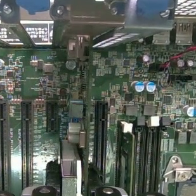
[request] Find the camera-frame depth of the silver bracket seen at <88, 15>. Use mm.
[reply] 97mm
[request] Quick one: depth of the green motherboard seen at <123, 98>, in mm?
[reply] 218mm
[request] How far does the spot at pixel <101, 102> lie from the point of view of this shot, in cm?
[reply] 21.1cm
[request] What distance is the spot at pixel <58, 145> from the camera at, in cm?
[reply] 21.1cm
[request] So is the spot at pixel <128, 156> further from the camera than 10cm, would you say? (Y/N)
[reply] Y
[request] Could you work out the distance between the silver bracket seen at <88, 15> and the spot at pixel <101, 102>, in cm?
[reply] 11.9cm
